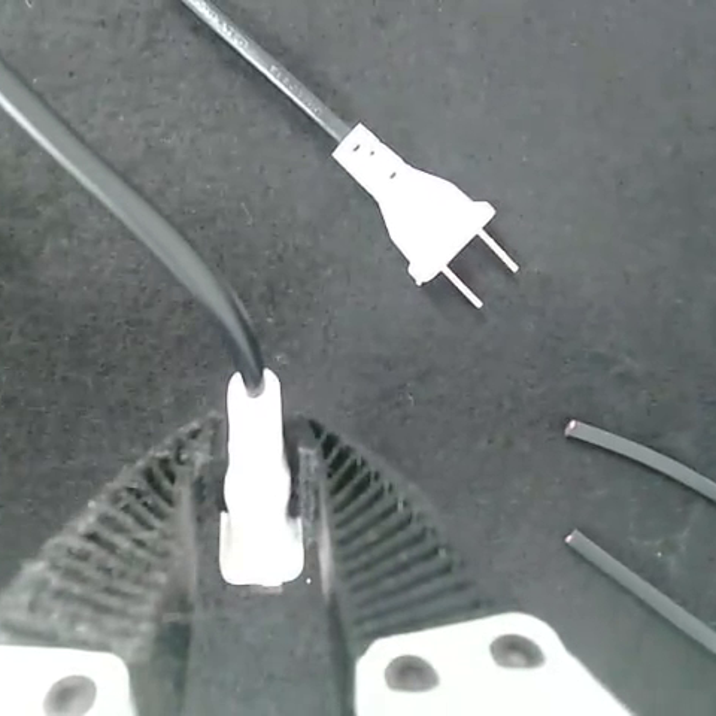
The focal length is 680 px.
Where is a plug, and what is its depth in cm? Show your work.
Location: (257, 494)
Edges: (261, 391), (261, 585)
Span in pixels = 585 - 391 = 194 px
True span ≈ 3.3 cm
Depth = focal length * true span / span in pixels = 680 * 3.3 / 194 = 11.6 cm
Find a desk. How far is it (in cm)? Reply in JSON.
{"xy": [613, 121], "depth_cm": 16.8}
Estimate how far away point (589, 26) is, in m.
0.167
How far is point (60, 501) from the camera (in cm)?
17.2
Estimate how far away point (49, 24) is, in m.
0.169
